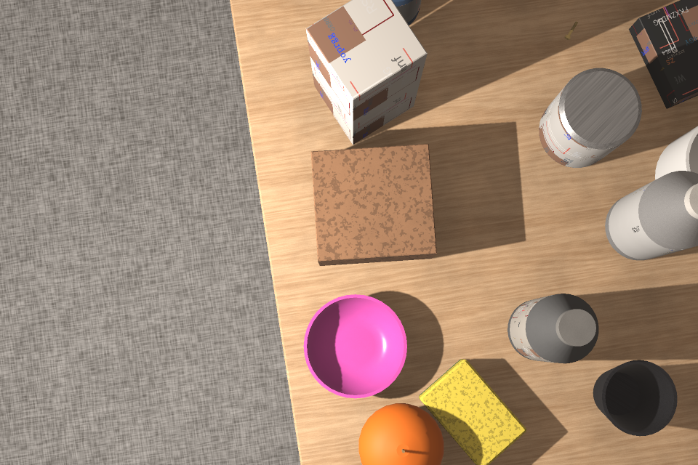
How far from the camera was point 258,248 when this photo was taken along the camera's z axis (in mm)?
1934

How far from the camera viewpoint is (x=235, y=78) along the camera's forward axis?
196.7 centimetres

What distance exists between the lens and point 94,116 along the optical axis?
1.961m

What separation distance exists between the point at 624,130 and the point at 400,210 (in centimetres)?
21.3

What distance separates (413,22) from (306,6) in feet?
0.358

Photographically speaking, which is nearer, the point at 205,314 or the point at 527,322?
the point at 527,322

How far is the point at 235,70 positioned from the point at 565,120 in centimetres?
113.3

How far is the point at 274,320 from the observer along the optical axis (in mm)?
1920

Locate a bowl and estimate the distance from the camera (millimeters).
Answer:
(355,346), 1015 millimeters

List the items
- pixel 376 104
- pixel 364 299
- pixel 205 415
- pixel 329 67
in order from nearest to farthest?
1. pixel 329 67
2. pixel 376 104
3. pixel 364 299
4. pixel 205 415

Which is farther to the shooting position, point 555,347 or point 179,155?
point 179,155

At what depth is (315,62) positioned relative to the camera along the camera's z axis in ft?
3.047

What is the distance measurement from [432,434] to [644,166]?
1.123 ft

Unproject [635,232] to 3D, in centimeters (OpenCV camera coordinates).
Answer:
(25.5, 0.0, 93.2)

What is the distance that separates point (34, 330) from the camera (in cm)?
192.0

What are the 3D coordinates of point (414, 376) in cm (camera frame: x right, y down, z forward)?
(6.3, 14.0, 101.6)

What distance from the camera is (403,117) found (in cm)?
104.2

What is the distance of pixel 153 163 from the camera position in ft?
6.402

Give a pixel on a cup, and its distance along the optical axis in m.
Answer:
[636,397], 1.009 m
